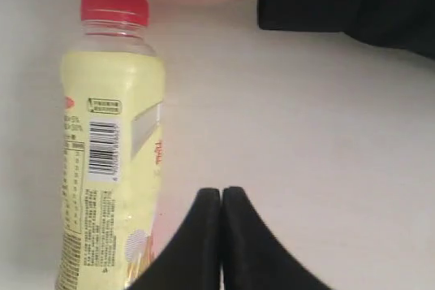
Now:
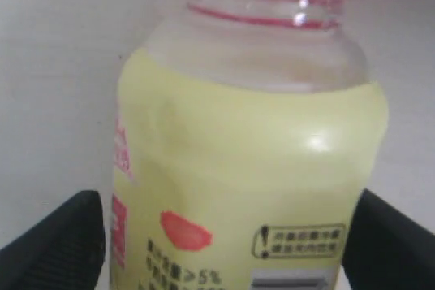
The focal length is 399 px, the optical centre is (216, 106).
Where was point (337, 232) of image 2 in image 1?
[117, 103]
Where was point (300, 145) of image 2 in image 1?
[96, 69]
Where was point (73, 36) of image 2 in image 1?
[40, 69]
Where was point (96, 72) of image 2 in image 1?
[51, 84]
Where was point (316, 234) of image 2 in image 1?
[108, 103]
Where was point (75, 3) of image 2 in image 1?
[41, 54]
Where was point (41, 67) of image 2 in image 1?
[27, 85]
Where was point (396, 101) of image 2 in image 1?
[189, 79]
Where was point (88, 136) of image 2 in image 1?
[49, 116]
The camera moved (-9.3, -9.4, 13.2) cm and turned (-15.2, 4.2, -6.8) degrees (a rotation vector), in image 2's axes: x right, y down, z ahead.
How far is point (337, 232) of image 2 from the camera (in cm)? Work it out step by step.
In image 1: (117, 103)
Lens distortion: small
With the camera's turn undone = (117, 103) rotated by (15.2, -4.2, 6.8) degrees = (88, -21)
Shift in y = -21 - 232 = -253 px
Pixels from centre = -21 - 106 = -127 px
Depth = (focal length * move down - pixels from centre * move ahead) / shift = (399 * (-9.4) - (-127) * 13.2) / (-253) = (-3750.6 - (-1676.4)) / (-253) = -2074.2 / (-253) = 8.2 cm
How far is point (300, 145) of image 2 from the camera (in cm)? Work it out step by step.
In image 1: (96, 69)
Lens distortion: small
With the camera's turn undone = (96, 69) rotated by (15.2, -4.2, 6.8) degrees = (66, -63)
Shift in x = 66 - 300 = -234 px
Pixels from centre = 66 - 216 = -150 px
Depth = (focal length * move right - pixels from centre * move ahead) / shift = (399 * (-9.3) - (-150) * 13.2) / (-234) = (-3710.7 - (-1980)) / (-234) = -1730.7 / (-234) = 7.4 cm
